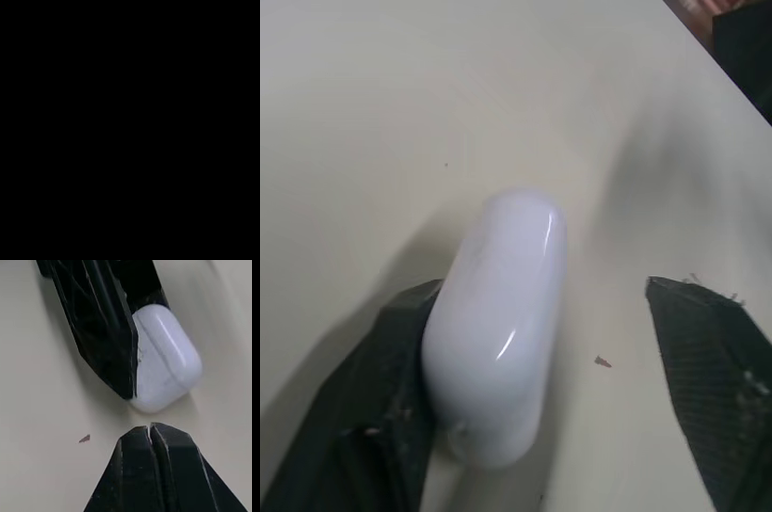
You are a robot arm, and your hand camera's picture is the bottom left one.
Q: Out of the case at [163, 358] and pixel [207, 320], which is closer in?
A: the case at [163, 358]
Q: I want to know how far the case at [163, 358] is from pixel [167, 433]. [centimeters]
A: 10.4 centimeters
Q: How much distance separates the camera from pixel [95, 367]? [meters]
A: 0.186 meters
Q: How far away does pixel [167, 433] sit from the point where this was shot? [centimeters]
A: 8.5 centimeters
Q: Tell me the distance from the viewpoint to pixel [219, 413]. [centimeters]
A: 21.1 centimeters
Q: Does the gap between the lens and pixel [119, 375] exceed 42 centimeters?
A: no
